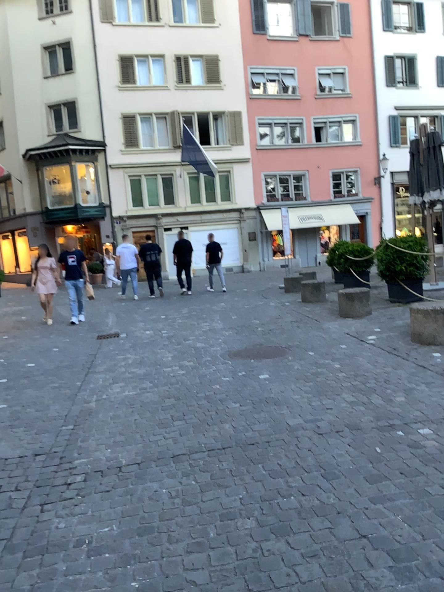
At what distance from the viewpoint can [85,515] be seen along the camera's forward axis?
8.12ft

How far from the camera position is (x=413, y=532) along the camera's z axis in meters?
2.08

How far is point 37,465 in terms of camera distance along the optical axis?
3160mm

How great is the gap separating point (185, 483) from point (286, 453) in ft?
2.10

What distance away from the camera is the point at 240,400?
4.02 m

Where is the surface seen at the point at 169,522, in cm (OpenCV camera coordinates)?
(-25, 110, 233)

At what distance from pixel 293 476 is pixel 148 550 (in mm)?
877

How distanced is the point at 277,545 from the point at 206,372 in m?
2.95

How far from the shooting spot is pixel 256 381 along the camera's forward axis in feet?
14.7

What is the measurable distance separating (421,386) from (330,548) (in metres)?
2.29

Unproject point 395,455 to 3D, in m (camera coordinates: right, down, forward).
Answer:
(0.98, 0.94, 2.79)

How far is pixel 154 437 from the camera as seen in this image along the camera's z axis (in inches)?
134

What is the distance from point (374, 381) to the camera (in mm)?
4172

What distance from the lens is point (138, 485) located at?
2.73 metres

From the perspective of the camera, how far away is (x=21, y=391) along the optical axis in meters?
4.89

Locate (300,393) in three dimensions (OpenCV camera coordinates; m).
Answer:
(0.65, 0.85, 4.04)
